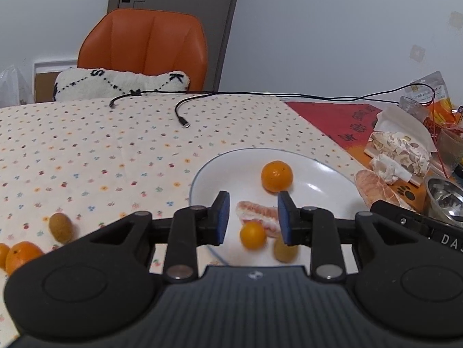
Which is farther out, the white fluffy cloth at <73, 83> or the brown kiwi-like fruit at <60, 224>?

white fluffy cloth

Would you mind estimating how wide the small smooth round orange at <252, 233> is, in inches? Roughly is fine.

1

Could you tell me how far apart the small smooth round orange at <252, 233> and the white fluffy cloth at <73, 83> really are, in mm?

759

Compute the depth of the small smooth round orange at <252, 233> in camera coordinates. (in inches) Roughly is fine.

8

